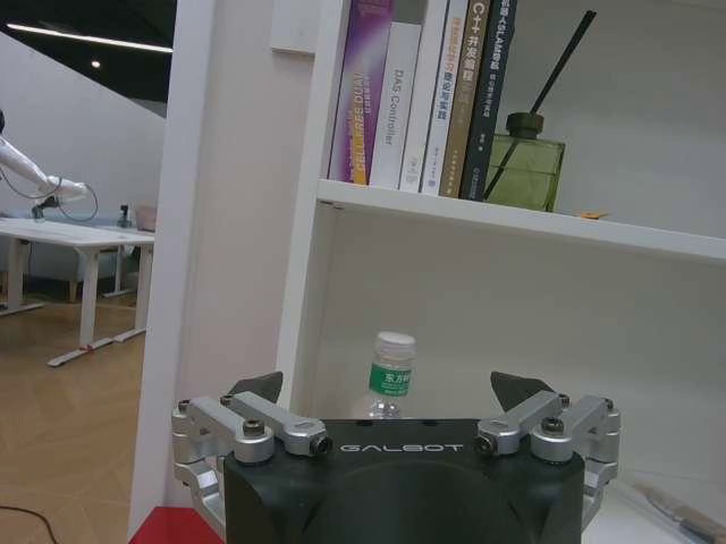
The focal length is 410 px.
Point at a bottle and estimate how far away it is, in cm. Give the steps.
Location: (389, 380)
Edges: (370, 373), (409, 384)
Apparent span = √((409 - 370)² + (384 - 373)²) = 41 px
Physical span ≈ 3.9 cm
Distance = focal length × physical span / apparent span = 410 × 3.9 / 41 = 39.0 cm
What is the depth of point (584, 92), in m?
0.540
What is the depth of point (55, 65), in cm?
332.0
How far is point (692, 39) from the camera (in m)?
0.529
